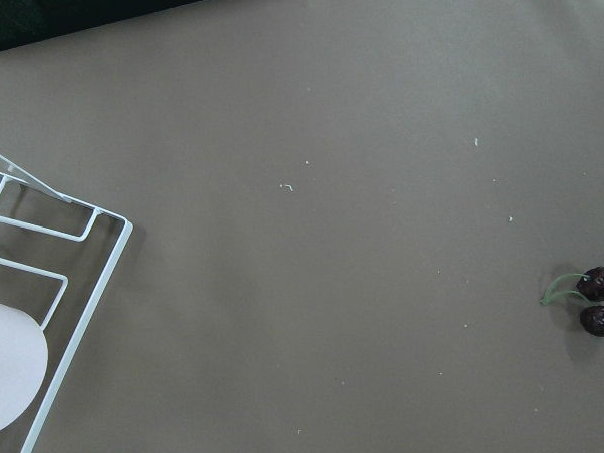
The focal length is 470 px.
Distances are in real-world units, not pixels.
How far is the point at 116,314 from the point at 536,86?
403mm

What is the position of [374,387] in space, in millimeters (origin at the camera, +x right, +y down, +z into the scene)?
(54, 120, 348)

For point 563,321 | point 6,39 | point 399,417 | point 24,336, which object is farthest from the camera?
point 6,39

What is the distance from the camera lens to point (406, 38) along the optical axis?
422mm

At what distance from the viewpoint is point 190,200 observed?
376 millimetres

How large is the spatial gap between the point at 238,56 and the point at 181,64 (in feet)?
0.164

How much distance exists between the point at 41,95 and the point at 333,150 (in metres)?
0.251

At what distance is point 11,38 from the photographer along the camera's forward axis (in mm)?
394

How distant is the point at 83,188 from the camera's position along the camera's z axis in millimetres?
374

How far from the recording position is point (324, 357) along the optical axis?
351mm

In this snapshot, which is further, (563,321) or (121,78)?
(121,78)

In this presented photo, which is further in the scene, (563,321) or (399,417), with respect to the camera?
(563,321)

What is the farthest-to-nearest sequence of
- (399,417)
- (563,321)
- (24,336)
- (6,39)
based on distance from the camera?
(6,39) → (563,321) → (399,417) → (24,336)

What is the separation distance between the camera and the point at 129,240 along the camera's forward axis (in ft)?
1.199

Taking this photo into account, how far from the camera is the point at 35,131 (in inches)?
15.13

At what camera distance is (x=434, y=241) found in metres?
0.377

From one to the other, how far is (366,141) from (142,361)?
24.9cm

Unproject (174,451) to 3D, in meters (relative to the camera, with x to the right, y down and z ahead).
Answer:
(-0.091, 0.160, 0.331)

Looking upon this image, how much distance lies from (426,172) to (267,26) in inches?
7.57

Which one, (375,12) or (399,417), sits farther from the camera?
(375,12)

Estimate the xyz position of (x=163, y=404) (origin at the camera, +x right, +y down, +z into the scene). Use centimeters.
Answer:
(-10.1, 12.9, 33.8)

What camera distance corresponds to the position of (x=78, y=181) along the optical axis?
1.231 feet

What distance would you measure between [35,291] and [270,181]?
0.199 m
